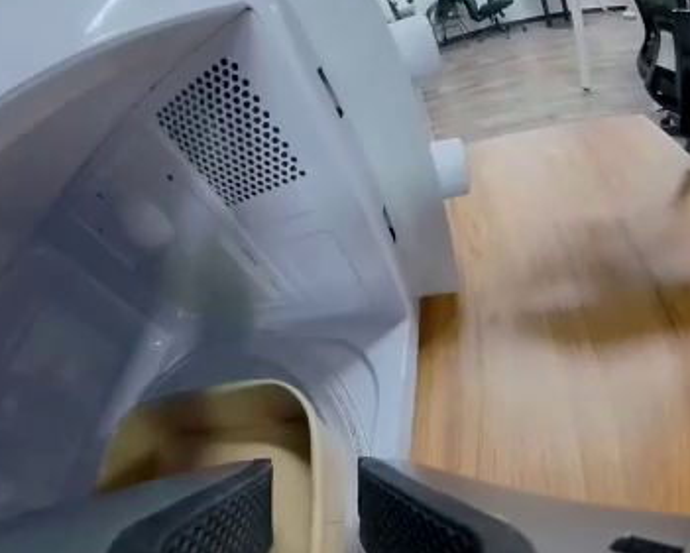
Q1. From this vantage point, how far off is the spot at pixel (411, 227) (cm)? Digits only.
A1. 18.9

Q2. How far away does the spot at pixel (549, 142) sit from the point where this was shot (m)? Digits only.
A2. 0.326

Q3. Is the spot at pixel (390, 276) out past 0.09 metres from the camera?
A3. yes

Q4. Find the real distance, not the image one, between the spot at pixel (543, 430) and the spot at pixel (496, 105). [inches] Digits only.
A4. 99.4

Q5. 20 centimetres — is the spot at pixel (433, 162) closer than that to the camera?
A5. yes

